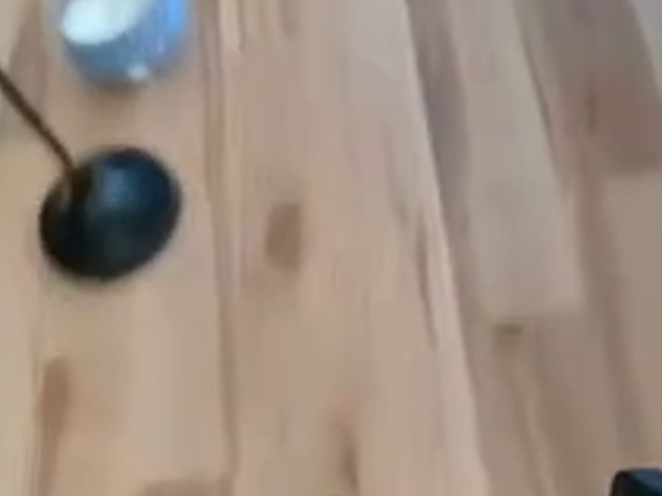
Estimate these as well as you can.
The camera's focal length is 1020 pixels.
1. Of the two, the spot at pixel (98, 39) and the spot at pixel (572, 437), which is closest to the camera?
spot at pixel (572, 437)
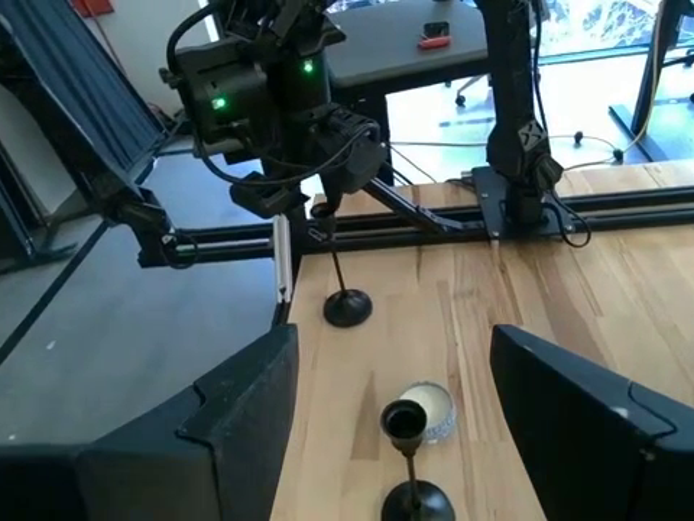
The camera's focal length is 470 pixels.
2. Of the two, the spot at pixel (668, 132) and the spot at pixel (509, 89), which is closest to the camera?
spot at pixel (509, 89)
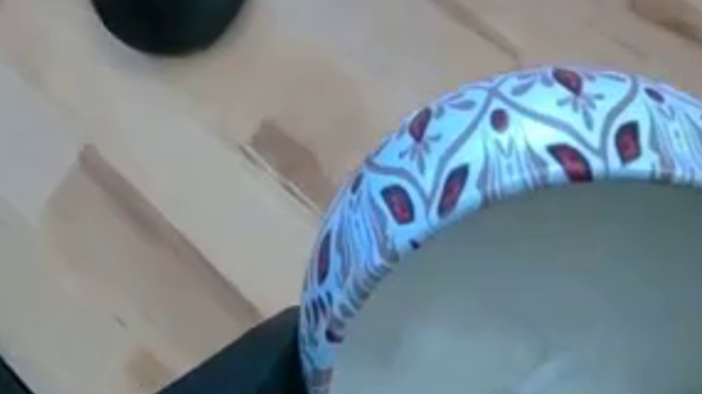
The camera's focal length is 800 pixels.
3. Of the two, the spot at pixel (262, 331) and the spot at pixel (444, 23), which is closest to the camera?
spot at pixel (262, 331)
